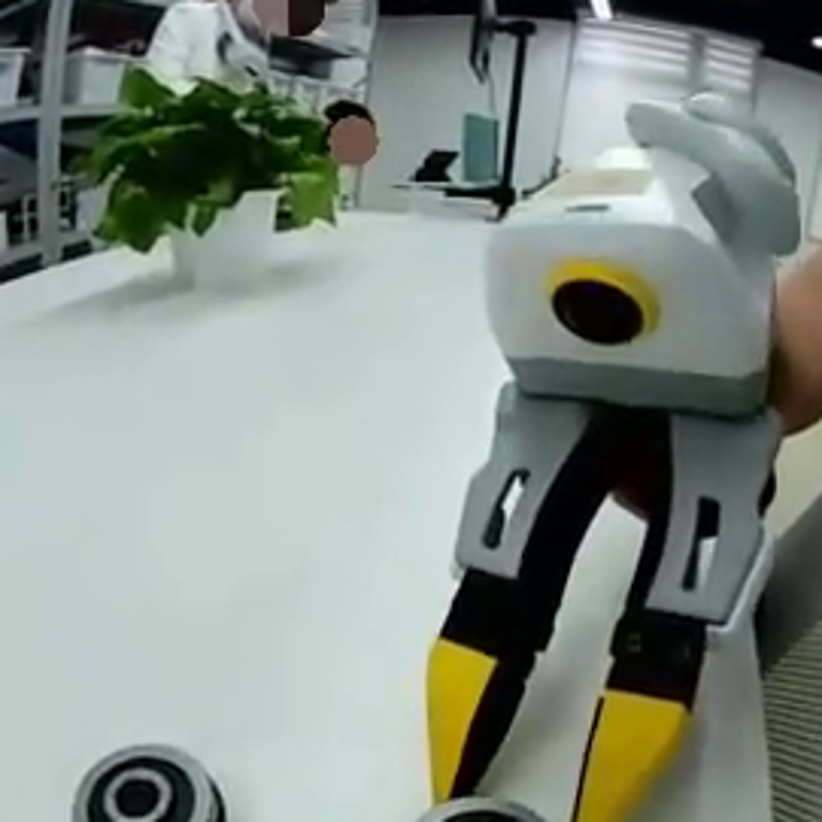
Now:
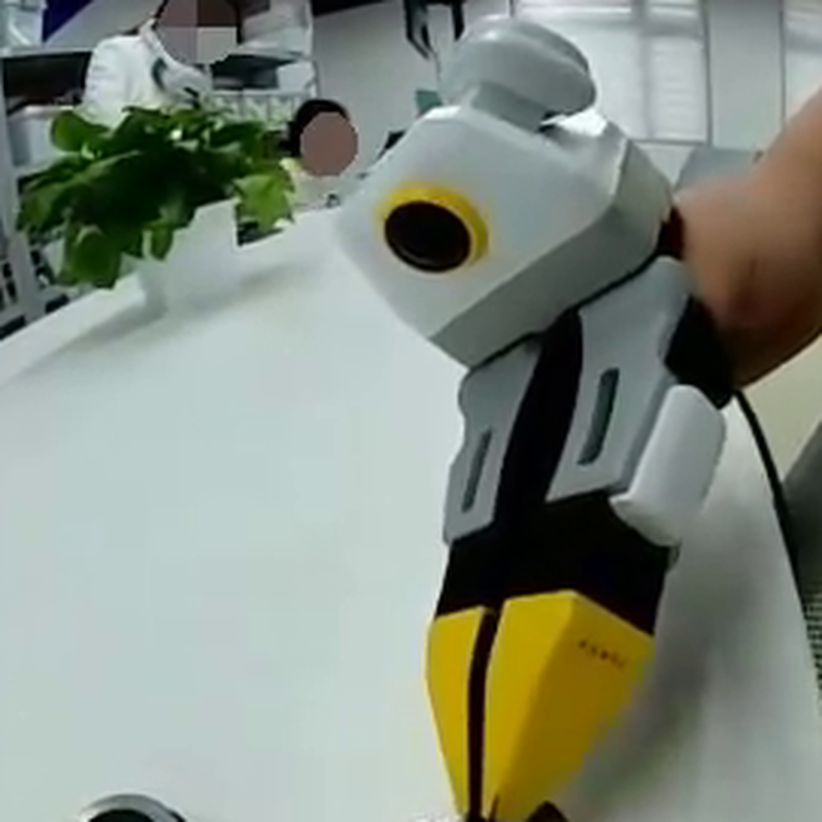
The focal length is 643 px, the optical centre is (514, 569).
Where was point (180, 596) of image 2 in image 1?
[204, 569]
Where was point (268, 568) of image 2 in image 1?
[292, 559]
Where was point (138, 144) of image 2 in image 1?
[202, 117]
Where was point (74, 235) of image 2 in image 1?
[119, 191]
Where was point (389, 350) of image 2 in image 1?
[414, 371]
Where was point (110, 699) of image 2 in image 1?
[130, 654]
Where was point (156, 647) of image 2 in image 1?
[178, 613]
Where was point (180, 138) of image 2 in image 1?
[242, 119]
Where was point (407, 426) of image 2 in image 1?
[429, 449]
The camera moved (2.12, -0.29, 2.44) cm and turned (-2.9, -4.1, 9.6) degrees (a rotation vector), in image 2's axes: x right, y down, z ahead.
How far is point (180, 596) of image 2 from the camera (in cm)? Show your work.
Same point in image 1: (204, 569)
Lens distortion: too large to triangulate
Estimated depth ≈ 22.7 cm
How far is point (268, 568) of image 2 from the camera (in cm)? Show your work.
Same point in image 1: (292, 559)
Lens distortion: too large to triangulate
Estimated depth ≈ 23.8 cm
